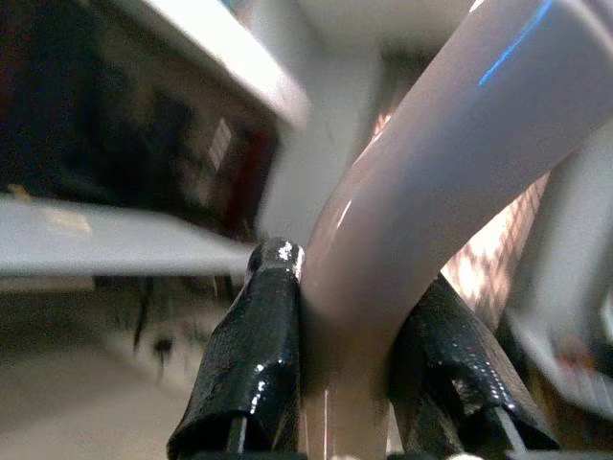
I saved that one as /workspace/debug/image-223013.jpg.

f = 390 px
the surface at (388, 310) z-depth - 0.065 metres
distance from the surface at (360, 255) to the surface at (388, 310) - 0.011 metres
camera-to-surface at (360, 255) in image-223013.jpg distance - 0.063 metres
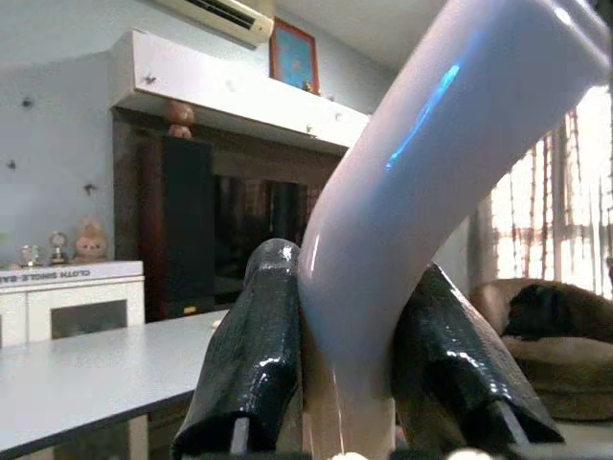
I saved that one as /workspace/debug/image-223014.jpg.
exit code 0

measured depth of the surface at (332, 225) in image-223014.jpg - 0.063 metres
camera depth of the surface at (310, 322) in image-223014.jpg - 0.069 metres
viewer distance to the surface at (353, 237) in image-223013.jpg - 0.063 metres
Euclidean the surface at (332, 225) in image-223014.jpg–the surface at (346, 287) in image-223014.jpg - 0.010 metres
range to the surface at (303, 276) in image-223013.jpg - 0.073 metres
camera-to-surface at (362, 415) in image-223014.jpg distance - 0.074 metres
